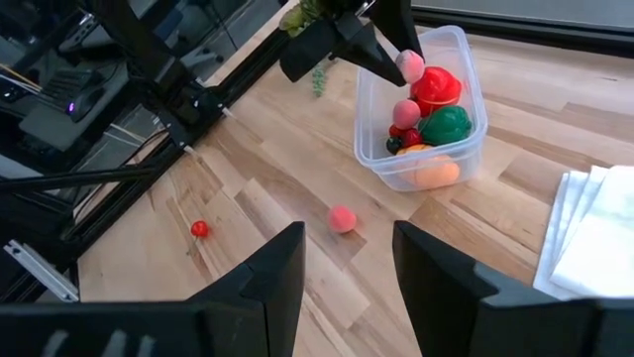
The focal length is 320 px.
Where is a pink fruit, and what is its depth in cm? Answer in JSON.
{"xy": [410, 62], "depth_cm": 32.9}
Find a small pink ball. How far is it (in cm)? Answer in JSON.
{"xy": [342, 217], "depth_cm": 36.8}
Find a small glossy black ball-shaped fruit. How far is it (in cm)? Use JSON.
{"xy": [394, 143], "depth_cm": 38.6}
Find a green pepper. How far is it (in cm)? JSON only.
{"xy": [446, 129], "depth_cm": 33.9}
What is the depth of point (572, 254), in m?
0.257
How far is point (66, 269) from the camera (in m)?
0.631
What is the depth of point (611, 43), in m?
0.344
